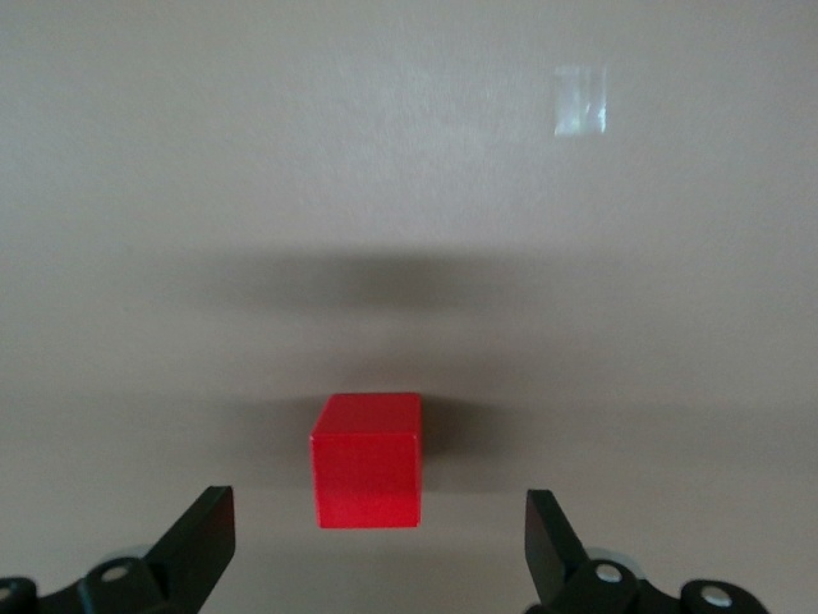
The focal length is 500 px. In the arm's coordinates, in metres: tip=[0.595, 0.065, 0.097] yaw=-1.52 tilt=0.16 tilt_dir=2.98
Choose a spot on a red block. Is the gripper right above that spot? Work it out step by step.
Red block: pixel (364, 440)
Where the gripper would land: (400, 381)
Offset right in the picture: about -0.013 m
Offset up in the picture: about -0.009 m
Picture right, in the arm's axes = (cos(yaw), sin(yaw)) = (cos(-1.52), sin(-1.52)) = (0.051, -0.999)
Picture up, in the arm's axes = (-sin(yaw), cos(yaw)) = (0.999, 0.051)
Move = offset right * picture right + offset up * picture up = -0.013 * (0.051, -0.999) + (-0.009) * (0.999, 0.051) = (-0.010, 0.013) m
New position = tip + move = (0.595, 0.065) + (-0.010, 0.013) = (0.585, 0.078) m
Distance to move = sqrt((-0.010)^2 + 0.013^2) = 0.016 m
Lined up (within 0.02 m)? 0.016 < 0.02, so yes
